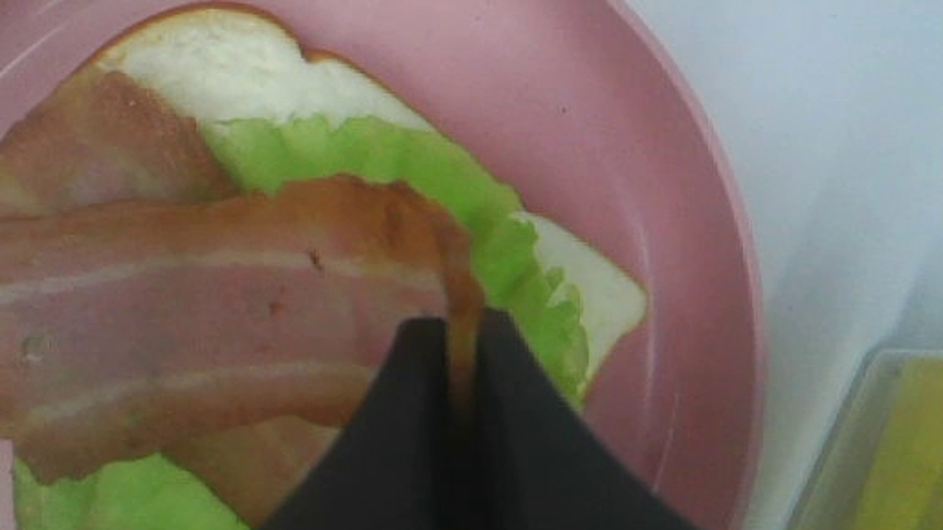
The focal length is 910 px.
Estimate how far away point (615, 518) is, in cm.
7.3
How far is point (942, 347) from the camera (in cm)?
26.9
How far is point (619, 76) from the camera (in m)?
0.22
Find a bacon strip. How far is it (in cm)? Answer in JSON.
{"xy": [107, 332], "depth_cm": 16.8}
